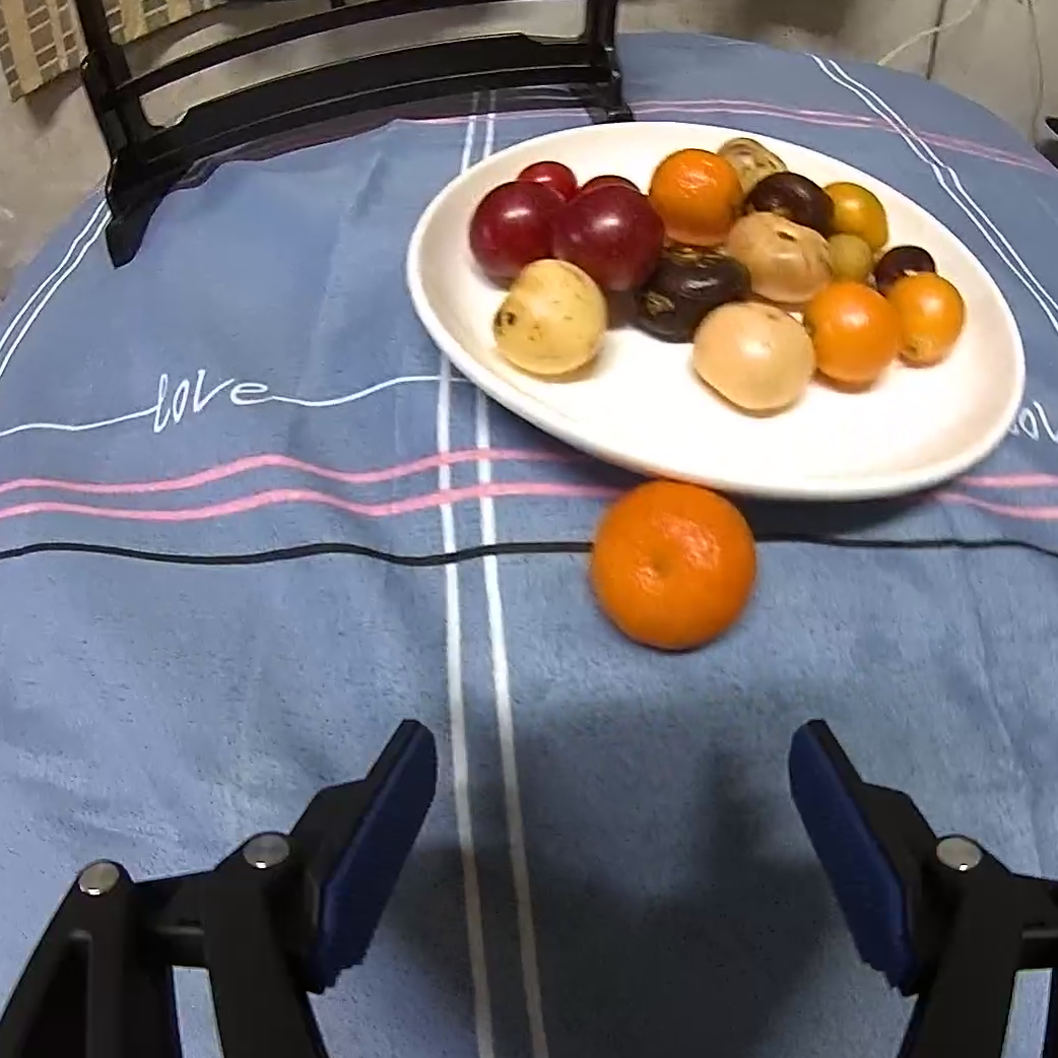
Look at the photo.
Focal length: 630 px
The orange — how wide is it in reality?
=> 4.4 centimeters.
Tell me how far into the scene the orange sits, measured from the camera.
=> 15.6 centimeters.
